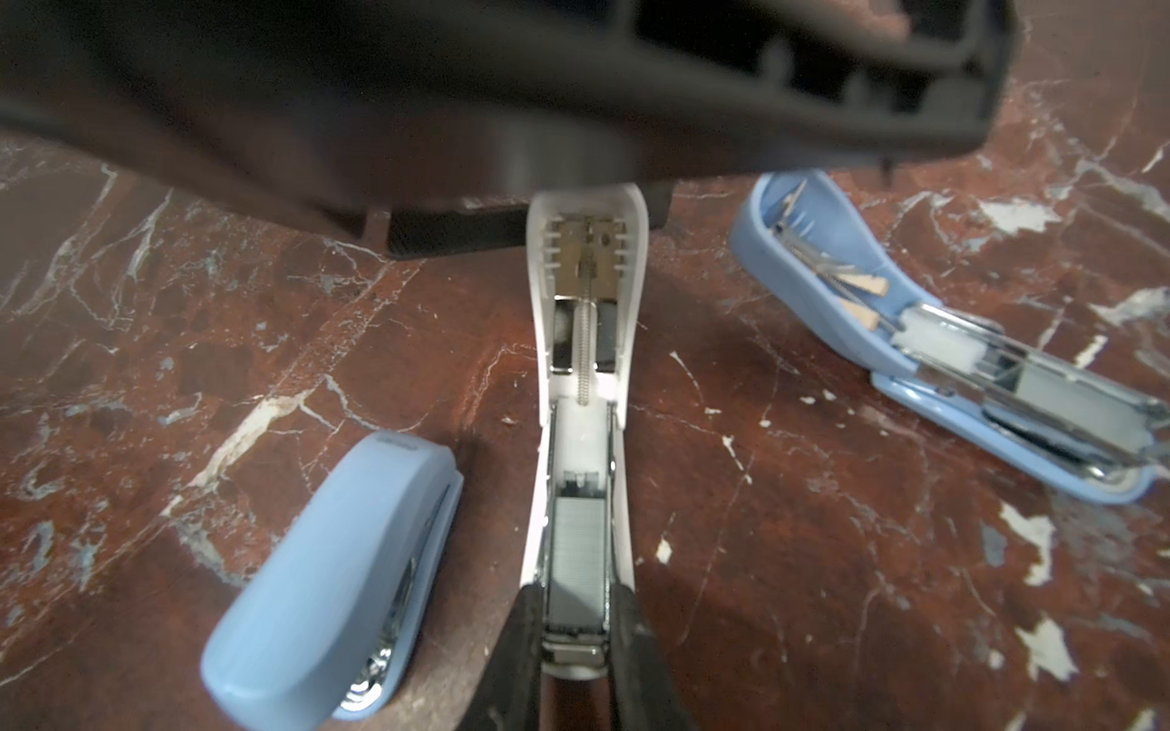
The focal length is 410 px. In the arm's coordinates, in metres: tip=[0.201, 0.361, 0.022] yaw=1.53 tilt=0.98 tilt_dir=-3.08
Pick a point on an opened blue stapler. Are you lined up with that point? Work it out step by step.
Opened blue stapler: at (950, 354)
Going straight down, the gripper lands at: (565, 603)
Error right in the picture ≈ 0.100 m
Error up in the picture ≈ 0.051 m
Picture right, in the arm's axes = (cos(yaw), sin(yaw)) = (cos(1.53), sin(1.53)) = (0.041, 0.999)
Picture up, in the arm's axes = (-sin(yaw), cos(yaw)) = (-0.999, 0.041)
Move = error right × picture right + error up × picture up = 0.100 × (0.041, 0.999) + 0.051 × (-0.999, 0.041) = (-0.047, 0.102) m
Goal = tip + move = (0.201, 0.361) + (-0.047, 0.102) = (0.154, 0.463) m
Distance to move = √((-0.047)² + 0.102²) = 0.112 m
Lined up (within 0.02 m)? 0.112 ≥ 0.02, so no
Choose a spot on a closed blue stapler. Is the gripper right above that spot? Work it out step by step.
Closed blue stapler: at (336, 570)
Going straight down, the gripper lands at: (565, 603)
Error right in the picture ≈ -0.044 m
Error up in the picture ≈ 0.005 m
Picture right, in the arm's axes = (cos(yaw), sin(yaw)) = (cos(1.53), sin(1.53)) = (0.041, 0.999)
Picture up, in the arm's axes = (-sin(yaw), cos(yaw)) = (-0.999, 0.041)
Move = error right × picture right + error up × picture up = -0.044 × (0.041, 0.999) + 0.005 × (-0.999, 0.041) = (-0.007, -0.044) m
Goal = tip + move = (0.201, 0.361) + (-0.007, -0.044) = (0.194, 0.317) m
Distance to move = √((-0.007)² + (-0.044)²) = 0.045 m
Lined up (within 0.02 m)? 0.045 ≥ 0.02, so no
